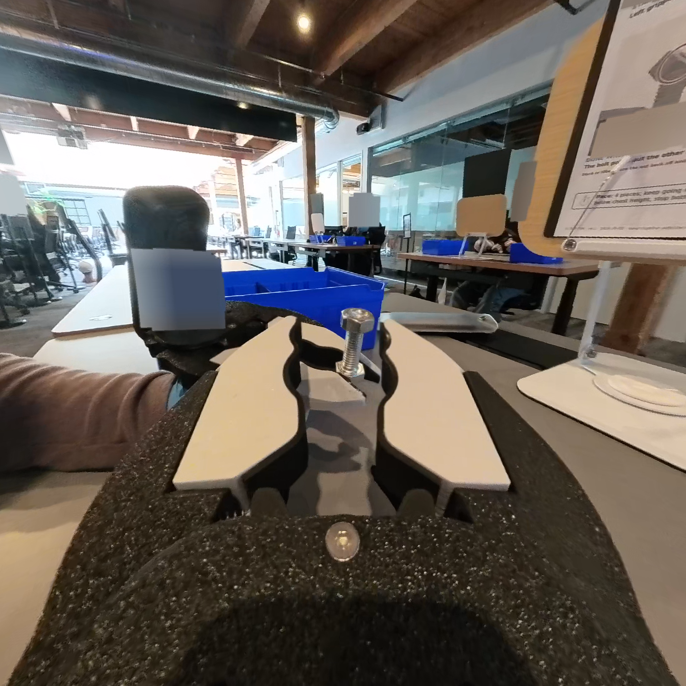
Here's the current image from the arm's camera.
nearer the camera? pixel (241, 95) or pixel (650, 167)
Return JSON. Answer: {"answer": "pixel (650, 167)"}
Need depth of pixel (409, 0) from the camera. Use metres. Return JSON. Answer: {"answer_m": 2.87}
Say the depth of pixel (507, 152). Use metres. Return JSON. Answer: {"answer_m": 1.59}
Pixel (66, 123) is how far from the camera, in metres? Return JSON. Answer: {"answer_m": 4.83}
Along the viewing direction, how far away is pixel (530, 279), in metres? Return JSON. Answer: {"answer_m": 1.57}
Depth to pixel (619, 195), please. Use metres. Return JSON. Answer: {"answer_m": 0.29}
